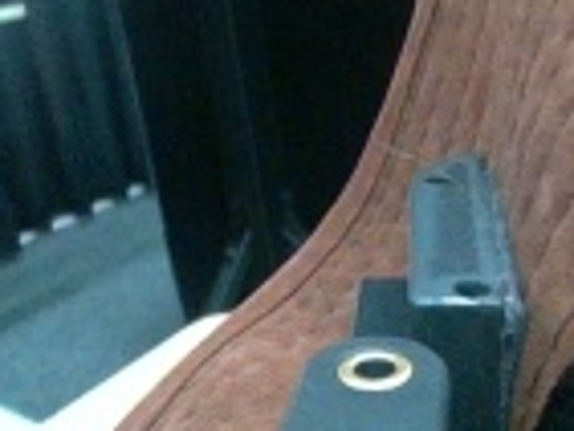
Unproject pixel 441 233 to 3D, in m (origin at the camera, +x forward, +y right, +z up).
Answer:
(0.096, 0.017, -0.002)

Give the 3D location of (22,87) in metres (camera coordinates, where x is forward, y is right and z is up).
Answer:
(2.354, -0.657, 0.326)

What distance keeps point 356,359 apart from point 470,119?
7.0 cm

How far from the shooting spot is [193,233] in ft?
5.151

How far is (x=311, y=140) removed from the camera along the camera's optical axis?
1.540 meters

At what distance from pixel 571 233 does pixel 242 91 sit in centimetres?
139.0

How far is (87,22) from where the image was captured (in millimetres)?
2445

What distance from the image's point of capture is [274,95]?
150.2cm

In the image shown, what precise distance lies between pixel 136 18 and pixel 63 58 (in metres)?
1.052

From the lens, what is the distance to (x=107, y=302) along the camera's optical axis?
6.815ft

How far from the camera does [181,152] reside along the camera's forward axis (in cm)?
152.1

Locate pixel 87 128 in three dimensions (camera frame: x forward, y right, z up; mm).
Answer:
(2506, -530, 239)

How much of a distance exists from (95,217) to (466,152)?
8.278 feet

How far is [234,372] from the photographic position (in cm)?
14.5

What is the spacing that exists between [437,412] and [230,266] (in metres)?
1.516

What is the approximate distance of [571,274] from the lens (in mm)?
83

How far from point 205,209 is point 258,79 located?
250 mm

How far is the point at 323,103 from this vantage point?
148.7cm
